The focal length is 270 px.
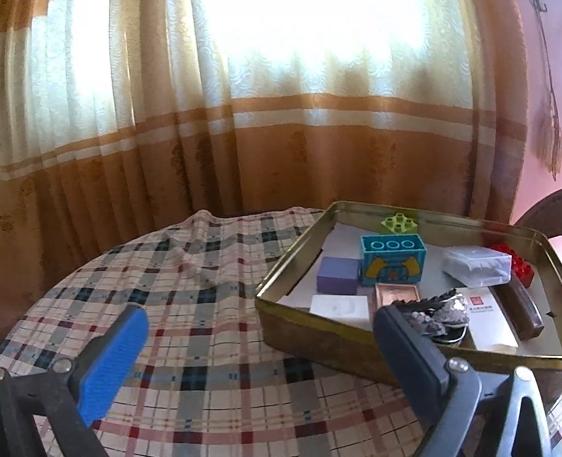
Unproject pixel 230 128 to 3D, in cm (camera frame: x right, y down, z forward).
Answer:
(-11.2, -22.5, 57.9)

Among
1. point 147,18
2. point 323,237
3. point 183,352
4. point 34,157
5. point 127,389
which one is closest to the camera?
point 127,389

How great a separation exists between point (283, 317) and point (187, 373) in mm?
93

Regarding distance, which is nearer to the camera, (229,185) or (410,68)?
(410,68)

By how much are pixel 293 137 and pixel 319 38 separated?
0.229 m

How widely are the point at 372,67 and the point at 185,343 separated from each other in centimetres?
53.5

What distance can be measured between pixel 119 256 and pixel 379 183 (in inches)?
19.35

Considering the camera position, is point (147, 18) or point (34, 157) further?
point (34, 157)

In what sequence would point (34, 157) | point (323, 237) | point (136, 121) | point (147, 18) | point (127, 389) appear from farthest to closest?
point (34, 157) → point (136, 121) → point (147, 18) → point (323, 237) → point (127, 389)

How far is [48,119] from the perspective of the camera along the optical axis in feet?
2.372

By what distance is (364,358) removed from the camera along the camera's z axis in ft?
0.541

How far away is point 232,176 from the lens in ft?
2.061

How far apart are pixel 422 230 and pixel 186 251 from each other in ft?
1.019

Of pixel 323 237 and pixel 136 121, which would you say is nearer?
pixel 323 237

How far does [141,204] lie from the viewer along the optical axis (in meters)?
0.730

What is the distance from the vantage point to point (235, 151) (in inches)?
23.69

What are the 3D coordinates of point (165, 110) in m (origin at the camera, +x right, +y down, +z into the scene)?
(-0.275, -0.288, 0.572)

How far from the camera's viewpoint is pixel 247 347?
0.707 feet

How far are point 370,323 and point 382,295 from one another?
3.8 centimetres

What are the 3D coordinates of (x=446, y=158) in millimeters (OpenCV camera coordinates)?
(352, -146, 487)

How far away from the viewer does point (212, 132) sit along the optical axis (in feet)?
1.940

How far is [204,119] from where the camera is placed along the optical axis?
0.607 metres

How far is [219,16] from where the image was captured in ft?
1.511
